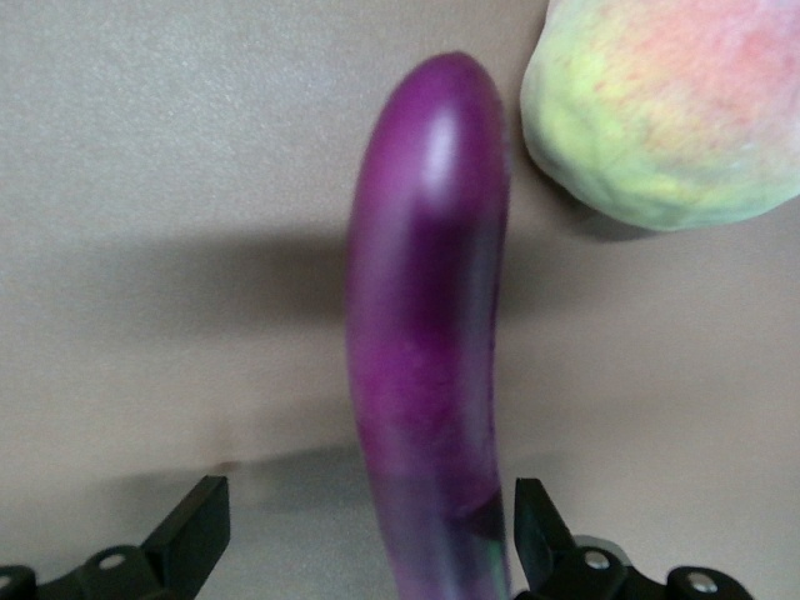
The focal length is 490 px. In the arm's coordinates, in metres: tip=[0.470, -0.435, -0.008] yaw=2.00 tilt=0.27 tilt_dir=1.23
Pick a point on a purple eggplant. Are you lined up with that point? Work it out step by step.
Purple eggplant: at (431, 194)
Spot straight below the gripper: (373, 488)
Gap right in the image ≈ 0.011 m
Gap up in the image ≈ 0.099 m
Image right, in the arm's axes = (cos(yaw), sin(yaw)) = (cos(2.00), sin(2.00)) = (-0.416, 0.909)
Image up, in the arm's axes = (-sin(yaw), cos(yaw)) = (-0.909, -0.416)
Move = gap right · image right + gap up · image up = 0.011 · (-0.416, 0.909) + 0.099 · (-0.909, -0.416) = (-0.095, -0.031) m
New position = tip + move = (0.470, -0.435) + (-0.095, -0.031) = (0.375, -0.466) m
Length of the move = √((-0.095)² + (-0.031)²) = 0.100 m
Lined up (within 0.02 m)? 0.100 ≥ 0.02, so no
